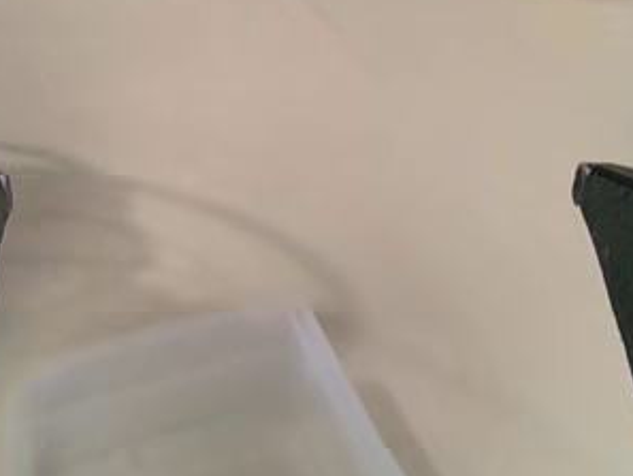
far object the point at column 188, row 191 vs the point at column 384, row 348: The point at column 188, row 191.
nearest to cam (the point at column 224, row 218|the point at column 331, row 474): The point at column 331, row 474.
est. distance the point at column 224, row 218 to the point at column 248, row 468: 0.12 m.
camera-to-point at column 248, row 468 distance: 0.29 m.
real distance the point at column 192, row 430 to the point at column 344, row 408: 0.05 m.
